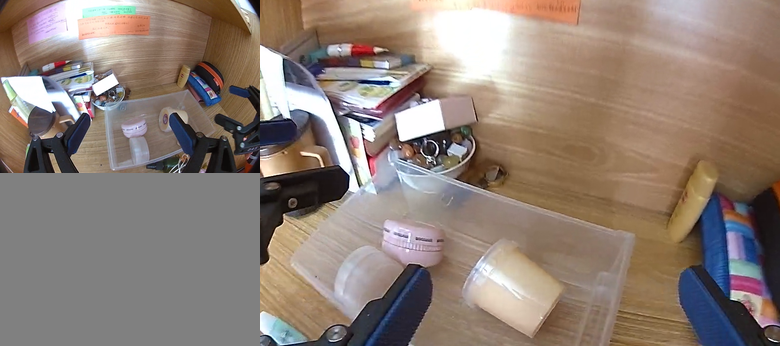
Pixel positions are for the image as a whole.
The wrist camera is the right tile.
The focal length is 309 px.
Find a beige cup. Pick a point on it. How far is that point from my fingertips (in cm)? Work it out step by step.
Where the fingertips would meet: pixel (555, 270), depth: about 12.9 cm
Beige cup: pixel (513, 292), depth: about 22.0 cm
Forward = object depth - fingertip depth = 22.0 - 12.9 = 9.1 cm
Right of the fingertips: about -3.1 cm
Down from the fingertips: about 4.4 cm
Distance = sqrt(forward^2 + right^2 + down^2) = sqrt(9.1^2 + (-3.1)^2 + 4.4^2) = 10.6 cm
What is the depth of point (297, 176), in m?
0.106
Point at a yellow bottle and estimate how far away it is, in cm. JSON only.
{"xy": [693, 201], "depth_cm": 31.1}
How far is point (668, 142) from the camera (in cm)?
33.5
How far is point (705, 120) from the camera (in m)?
0.306
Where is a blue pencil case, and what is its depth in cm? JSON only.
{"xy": [733, 252], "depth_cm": 26.0}
